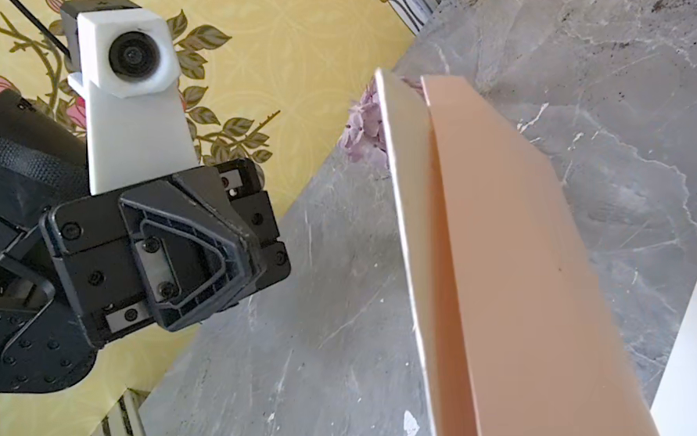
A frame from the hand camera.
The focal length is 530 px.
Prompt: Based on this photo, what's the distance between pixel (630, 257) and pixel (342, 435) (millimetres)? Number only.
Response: 254

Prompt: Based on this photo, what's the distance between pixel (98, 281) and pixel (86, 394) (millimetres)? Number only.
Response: 583

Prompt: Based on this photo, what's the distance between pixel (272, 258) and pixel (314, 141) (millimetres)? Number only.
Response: 612

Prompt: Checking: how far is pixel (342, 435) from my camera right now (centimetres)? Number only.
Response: 42.2

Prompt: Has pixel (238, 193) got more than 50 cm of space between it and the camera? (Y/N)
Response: N.

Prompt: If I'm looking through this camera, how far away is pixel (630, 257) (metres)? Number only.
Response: 0.324

